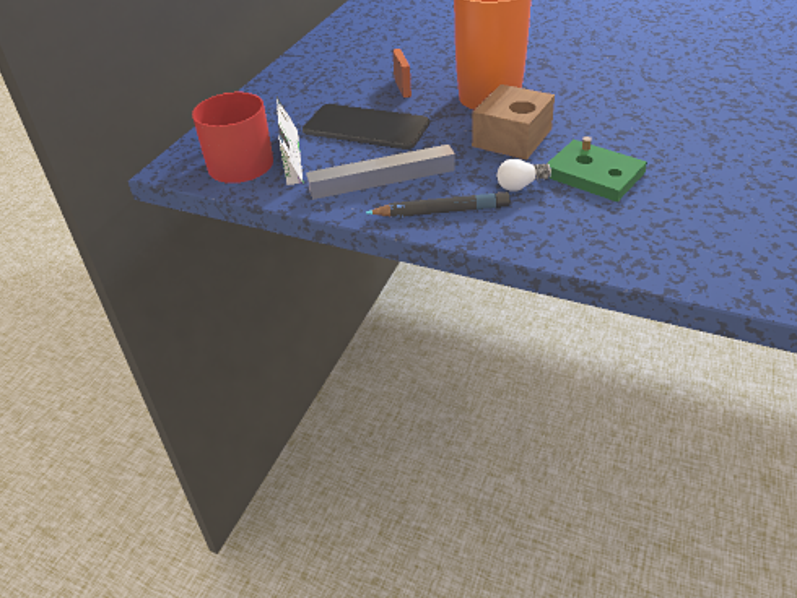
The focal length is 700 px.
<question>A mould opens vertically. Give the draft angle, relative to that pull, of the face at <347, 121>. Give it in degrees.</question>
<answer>90 deg</answer>
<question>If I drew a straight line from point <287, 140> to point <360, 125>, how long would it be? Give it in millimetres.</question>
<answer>109 mm</answer>
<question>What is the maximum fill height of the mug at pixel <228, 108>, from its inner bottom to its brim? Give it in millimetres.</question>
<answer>71 mm</answer>
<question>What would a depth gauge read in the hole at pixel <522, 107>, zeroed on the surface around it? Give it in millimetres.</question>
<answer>12 mm</answer>
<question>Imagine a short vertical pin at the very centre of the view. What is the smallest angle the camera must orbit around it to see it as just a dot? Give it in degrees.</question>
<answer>46 deg</answer>
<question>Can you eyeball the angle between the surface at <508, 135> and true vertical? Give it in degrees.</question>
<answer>0 deg</answer>
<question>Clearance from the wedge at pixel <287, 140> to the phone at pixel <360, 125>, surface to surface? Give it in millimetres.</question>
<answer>7 mm</answer>
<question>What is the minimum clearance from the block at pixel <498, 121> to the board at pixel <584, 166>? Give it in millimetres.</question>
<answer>31 mm</answer>
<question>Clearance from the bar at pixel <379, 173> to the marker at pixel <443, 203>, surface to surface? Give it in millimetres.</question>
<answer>51 mm</answer>
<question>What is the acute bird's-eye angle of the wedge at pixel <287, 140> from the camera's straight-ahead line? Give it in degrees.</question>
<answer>7 deg</answer>
